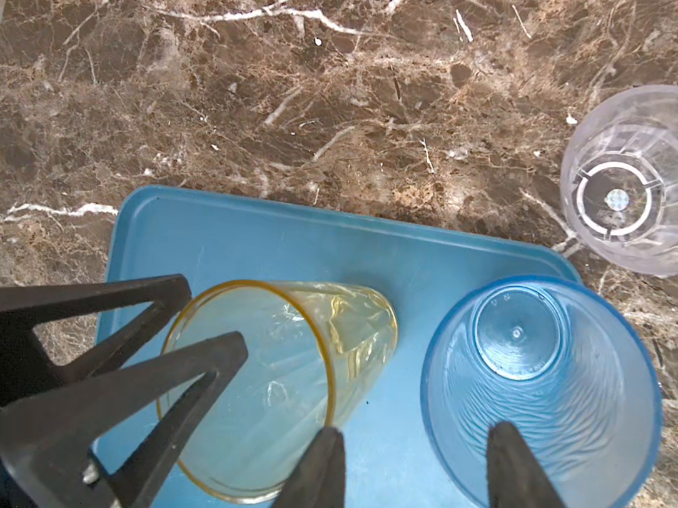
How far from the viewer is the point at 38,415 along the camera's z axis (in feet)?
0.489

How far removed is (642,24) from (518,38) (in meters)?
0.083

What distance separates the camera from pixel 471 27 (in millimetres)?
286

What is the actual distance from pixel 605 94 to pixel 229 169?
29.7 centimetres

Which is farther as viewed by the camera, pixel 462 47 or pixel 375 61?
pixel 375 61

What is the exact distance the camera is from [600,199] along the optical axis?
0.250 m

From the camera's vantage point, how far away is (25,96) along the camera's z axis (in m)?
0.466

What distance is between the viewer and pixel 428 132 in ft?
0.988

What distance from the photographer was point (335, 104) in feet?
1.089

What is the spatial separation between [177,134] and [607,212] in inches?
13.87

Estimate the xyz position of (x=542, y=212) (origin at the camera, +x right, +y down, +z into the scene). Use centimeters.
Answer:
(14.1, -2.7, 26.9)

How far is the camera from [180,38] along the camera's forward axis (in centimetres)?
39.2

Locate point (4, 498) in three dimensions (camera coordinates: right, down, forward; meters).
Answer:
(-0.100, 0.069, 0.160)

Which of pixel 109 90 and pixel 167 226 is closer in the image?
pixel 167 226

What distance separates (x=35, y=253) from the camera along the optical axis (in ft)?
1.500

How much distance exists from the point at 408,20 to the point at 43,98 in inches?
14.45

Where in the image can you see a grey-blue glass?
(538, 394)

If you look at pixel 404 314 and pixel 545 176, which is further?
pixel 404 314
